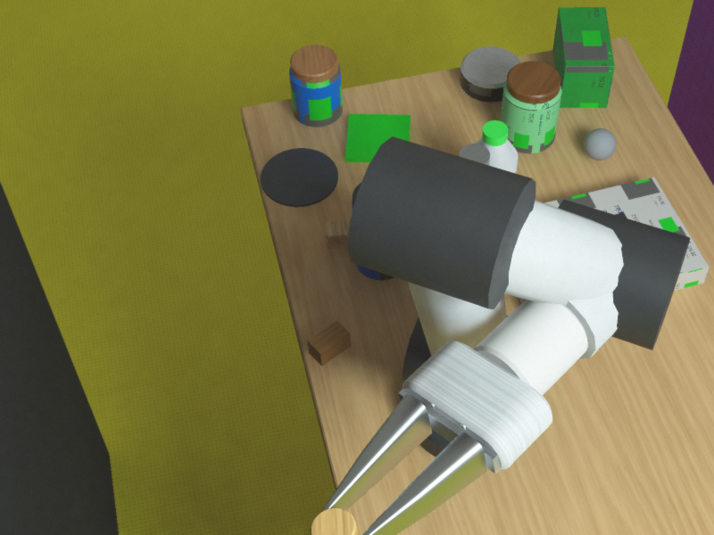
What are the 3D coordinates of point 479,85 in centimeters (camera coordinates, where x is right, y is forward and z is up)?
(16.8, 157.1, 24.9)

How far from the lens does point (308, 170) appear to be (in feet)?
4.98

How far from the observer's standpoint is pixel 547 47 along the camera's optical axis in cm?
292.0

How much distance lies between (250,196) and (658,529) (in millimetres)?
1604

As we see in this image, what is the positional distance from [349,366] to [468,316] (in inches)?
15.08

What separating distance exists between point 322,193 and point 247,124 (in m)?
0.17

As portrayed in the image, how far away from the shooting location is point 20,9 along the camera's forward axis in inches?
121.16

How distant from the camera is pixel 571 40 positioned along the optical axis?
1.56m

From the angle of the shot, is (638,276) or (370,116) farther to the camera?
(370,116)

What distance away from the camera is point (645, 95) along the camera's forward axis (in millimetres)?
1594

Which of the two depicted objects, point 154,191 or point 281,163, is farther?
point 154,191

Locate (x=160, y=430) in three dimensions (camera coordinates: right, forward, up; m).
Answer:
(-0.386, 2.255, -0.319)

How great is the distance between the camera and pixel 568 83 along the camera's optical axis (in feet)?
5.08

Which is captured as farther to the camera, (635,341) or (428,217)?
(635,341)

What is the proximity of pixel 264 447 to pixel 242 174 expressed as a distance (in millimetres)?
729

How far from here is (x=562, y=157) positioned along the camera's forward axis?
60.07 inches

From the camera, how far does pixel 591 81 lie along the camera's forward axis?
154.3 cm
